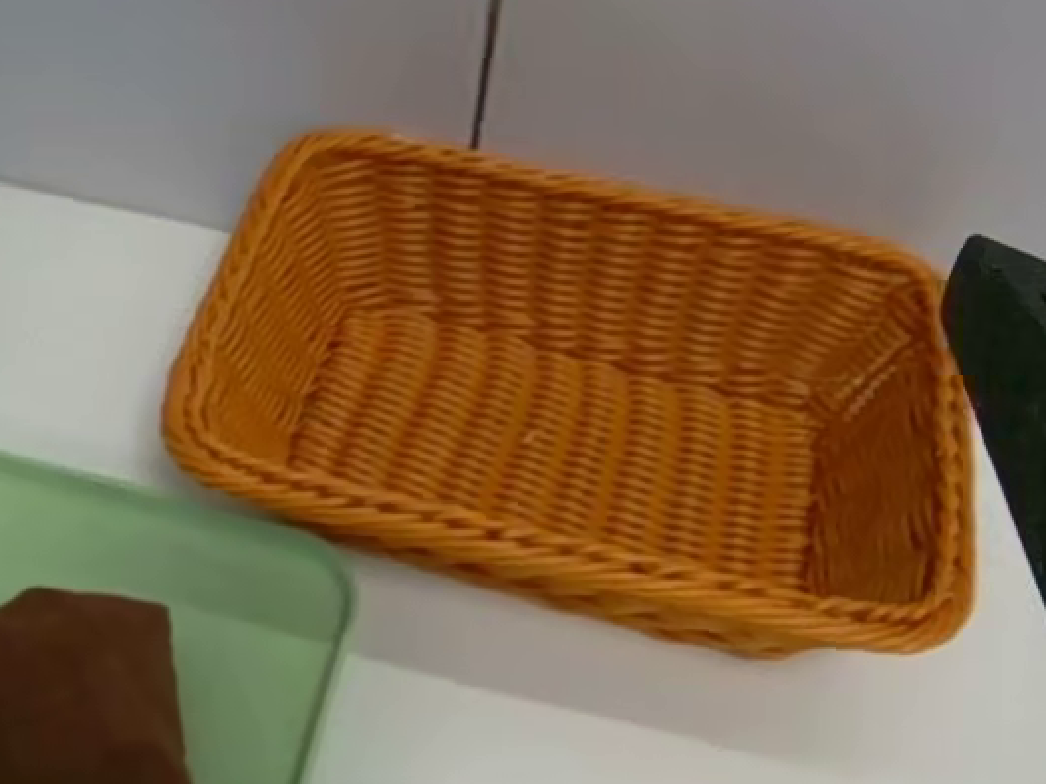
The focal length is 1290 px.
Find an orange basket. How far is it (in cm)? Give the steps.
Position in the image: (526, 548)
Endpoints: (195, 312), (973, 483)
Size in pixels = √((973 - 195)² + (483 - 312)²) = 797 px
Physical size ≈ 29.9 cm
Depth = focal length · physical size / size in pixels = 1290 · 29.9 / 797 = 48.4 cm
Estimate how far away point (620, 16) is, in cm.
50.6
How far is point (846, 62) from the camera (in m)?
0.495
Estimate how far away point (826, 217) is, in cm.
55.3
